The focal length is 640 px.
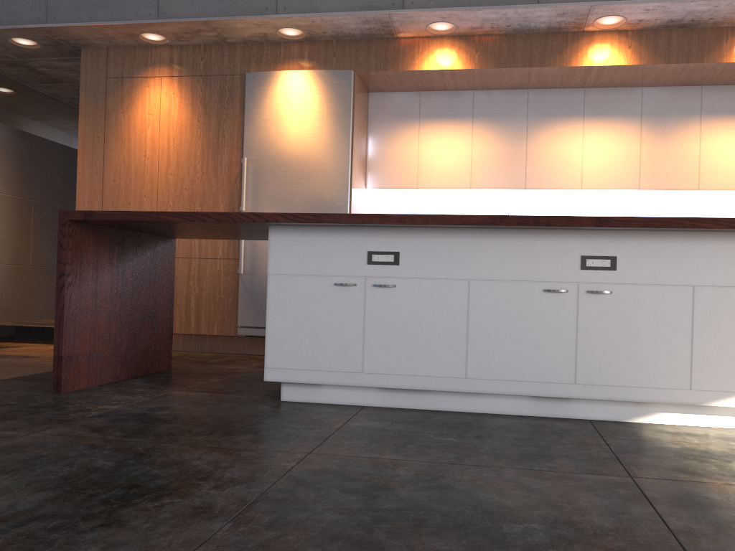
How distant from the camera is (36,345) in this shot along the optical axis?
575cm

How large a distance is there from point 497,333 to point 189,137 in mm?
3761

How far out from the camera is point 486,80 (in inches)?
216

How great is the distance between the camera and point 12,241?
6505mm

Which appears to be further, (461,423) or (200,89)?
(200,89)

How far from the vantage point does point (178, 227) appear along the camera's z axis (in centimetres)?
359

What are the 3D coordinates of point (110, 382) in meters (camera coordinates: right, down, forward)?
(-1.67, 0.55, 3.75)

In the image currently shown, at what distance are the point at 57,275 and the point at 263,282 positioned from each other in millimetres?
2190

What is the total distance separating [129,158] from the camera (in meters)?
5.69

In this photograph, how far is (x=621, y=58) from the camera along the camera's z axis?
16.5 ft

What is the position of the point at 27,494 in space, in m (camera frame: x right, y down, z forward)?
(-1.01, 0.56, 1.74)

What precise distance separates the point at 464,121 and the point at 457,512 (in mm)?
4607

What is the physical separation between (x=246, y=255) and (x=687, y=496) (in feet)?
14.0

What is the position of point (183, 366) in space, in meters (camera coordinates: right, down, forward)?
(-1.52, 0.56, 4.56)

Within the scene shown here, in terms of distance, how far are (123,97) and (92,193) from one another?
2.97 feet

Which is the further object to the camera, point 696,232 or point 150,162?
point 150,162

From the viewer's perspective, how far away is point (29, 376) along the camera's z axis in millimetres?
3893

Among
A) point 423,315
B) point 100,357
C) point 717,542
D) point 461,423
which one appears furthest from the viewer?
point 100,357

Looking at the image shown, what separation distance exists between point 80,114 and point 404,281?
421cm

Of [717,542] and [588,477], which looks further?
[588,477]

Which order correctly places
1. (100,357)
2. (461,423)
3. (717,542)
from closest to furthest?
(717,542), (461,423), (100,357)

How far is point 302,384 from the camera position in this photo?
3298 millimetres

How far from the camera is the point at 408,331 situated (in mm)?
3152
